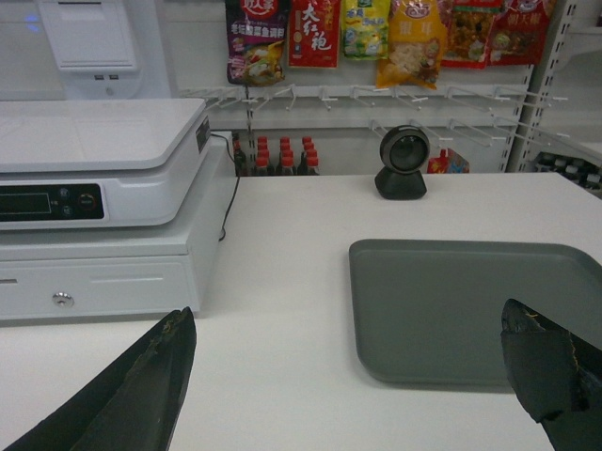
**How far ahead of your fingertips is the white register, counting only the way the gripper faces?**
0.260 meters

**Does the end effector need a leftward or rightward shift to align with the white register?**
Left

